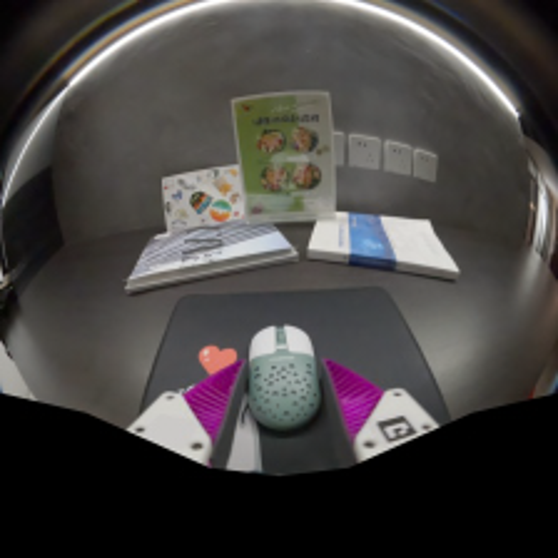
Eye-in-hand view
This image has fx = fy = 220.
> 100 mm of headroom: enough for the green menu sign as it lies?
no
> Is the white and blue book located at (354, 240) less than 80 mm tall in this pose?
yes
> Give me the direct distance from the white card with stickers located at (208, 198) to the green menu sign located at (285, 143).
234 mm
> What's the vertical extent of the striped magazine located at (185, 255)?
26 mm
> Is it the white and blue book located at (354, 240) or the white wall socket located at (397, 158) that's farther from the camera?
the white wall socket
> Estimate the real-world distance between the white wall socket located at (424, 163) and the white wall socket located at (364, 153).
200 mm
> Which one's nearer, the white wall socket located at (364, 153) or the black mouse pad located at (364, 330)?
the black mouse pad
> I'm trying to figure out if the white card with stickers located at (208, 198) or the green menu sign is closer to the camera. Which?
the green menu sign
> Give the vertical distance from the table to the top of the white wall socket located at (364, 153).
230 mm
